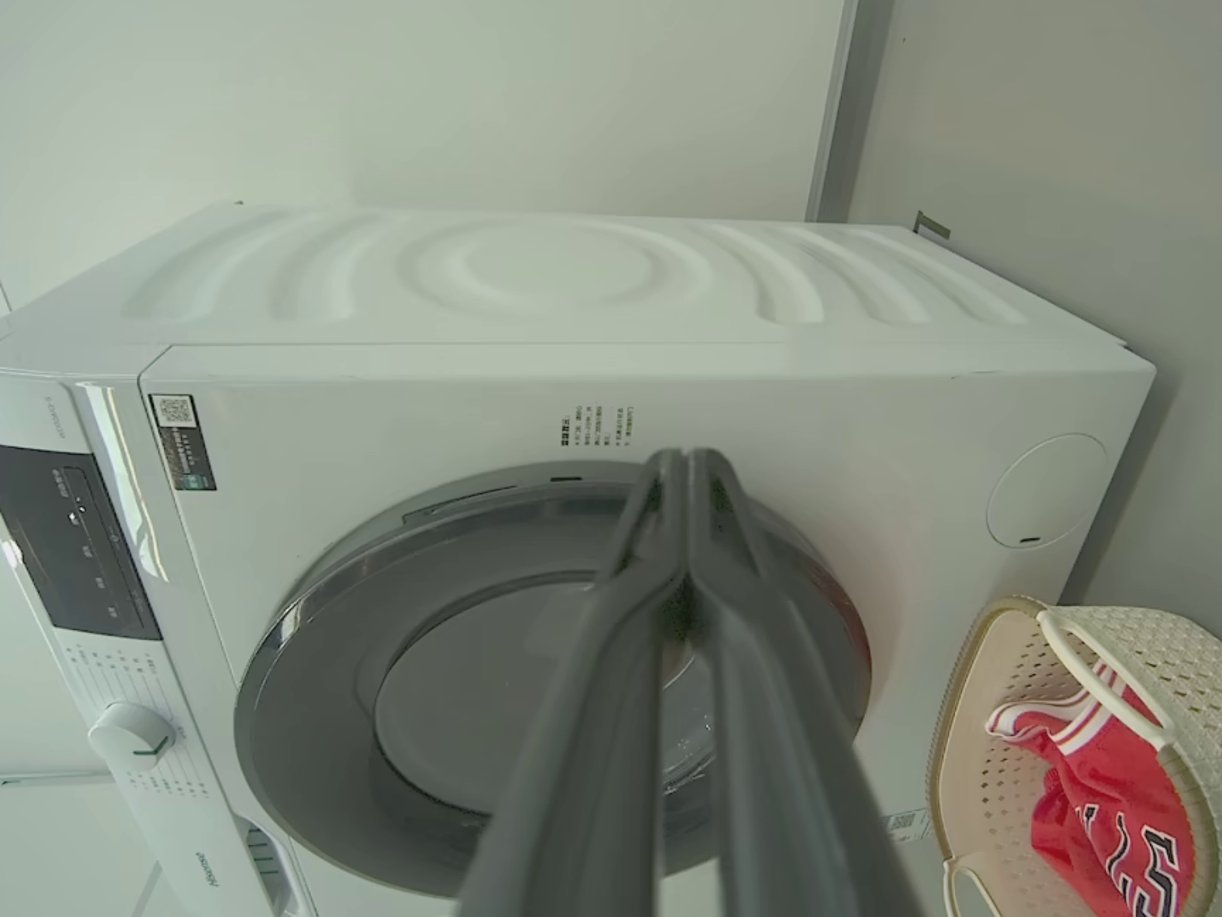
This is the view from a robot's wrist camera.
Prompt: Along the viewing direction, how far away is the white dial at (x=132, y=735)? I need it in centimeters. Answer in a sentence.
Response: Relative to the camera, the white dial at (x=132, y=735) sits at a depth of 49.3 cm.

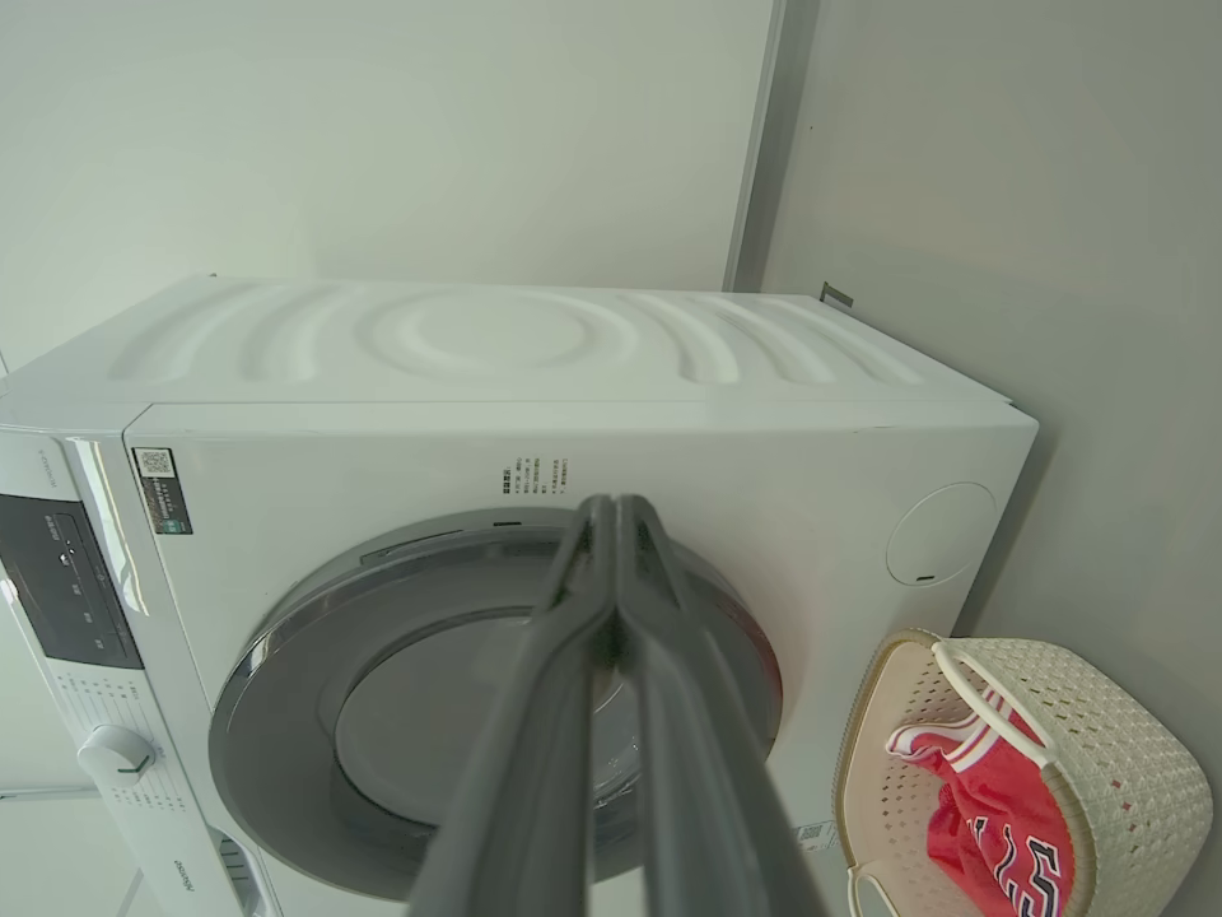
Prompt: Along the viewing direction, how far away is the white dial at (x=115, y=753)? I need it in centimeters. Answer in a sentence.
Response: Relative to the camera, the white dial at (x=115, y=753) sits at a depth of 49.2 cm.

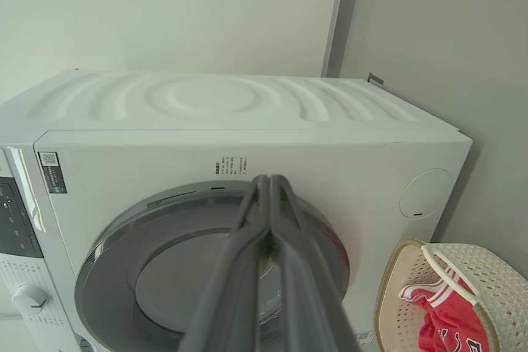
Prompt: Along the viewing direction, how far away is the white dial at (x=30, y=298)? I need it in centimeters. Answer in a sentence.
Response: Relative to the camera, the white dial at (x=30, y=298) sits at a depth of 49.3 cm.

